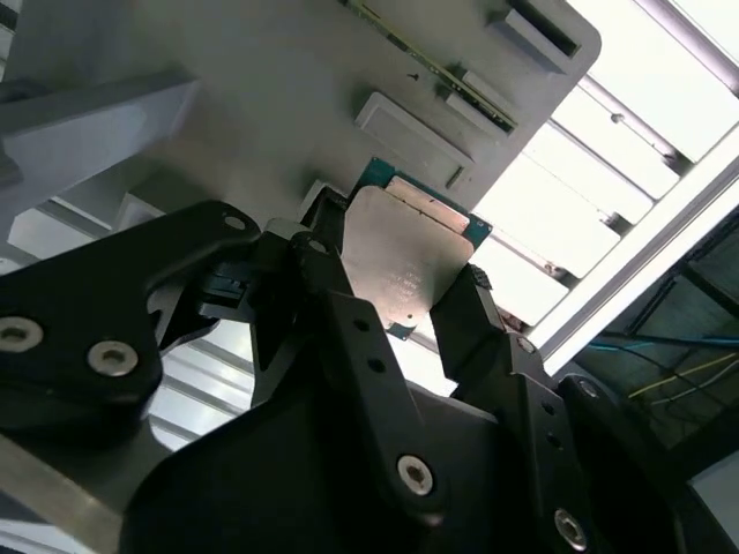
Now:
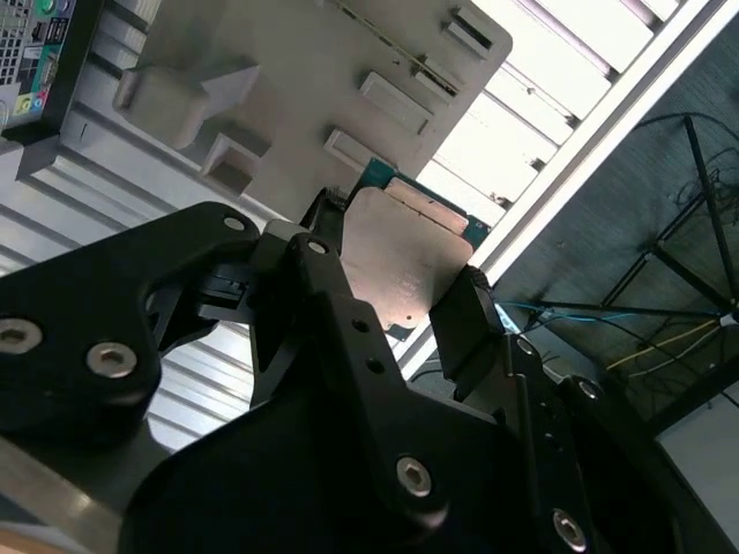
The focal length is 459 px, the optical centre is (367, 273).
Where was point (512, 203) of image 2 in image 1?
[577, 279]
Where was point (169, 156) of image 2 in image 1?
[74, 213]
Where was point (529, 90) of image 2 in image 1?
[614, 117]
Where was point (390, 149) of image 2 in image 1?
hidden
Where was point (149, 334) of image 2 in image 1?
on the gripper
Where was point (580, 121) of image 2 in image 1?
[691, 164]
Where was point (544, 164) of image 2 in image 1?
[630, 225]
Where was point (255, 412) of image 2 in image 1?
on the gripper
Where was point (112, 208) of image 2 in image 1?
hidden
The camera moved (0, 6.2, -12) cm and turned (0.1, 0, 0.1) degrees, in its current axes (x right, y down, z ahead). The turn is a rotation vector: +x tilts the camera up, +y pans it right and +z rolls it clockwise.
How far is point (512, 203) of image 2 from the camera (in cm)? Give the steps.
Same point in image 1: (577, 279)
Lens distortion: small
Without the rotation = (577, 279) rotated by (-0.1, 0, -0.1) degrees = (577, 279)
Parallax in y = 279 - 203 = 76 px
Pixels from centre = 279 - 273 = 6 px
Depth = (focal length * move down - pixels from centre * move ahead) / parallax = (459 * 6.2 - 6 * (-12)) / 76 = (2845.8 - (-72)) / 76 = 2917.8 / 76 = 38.4 cm
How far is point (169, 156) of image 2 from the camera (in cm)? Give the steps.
Same point in image 1: (74, 213)
Lens distortion: small
Without the rotation = (74, 213) rotated by (-0.1, 0, -0.1) degrees = (74, 214)
Parallax in x = 74 - 169 = -95 px
Pixels from centre = 74 - 367 = -293 px
Depth = (focal length * move right - pixels from centre * move ahead) / parallax = (459 * 0 - (-293) * (-12)) / (-95) = (0 - 3516) / (-95) = -3516 / (-95) = 37.0 cm
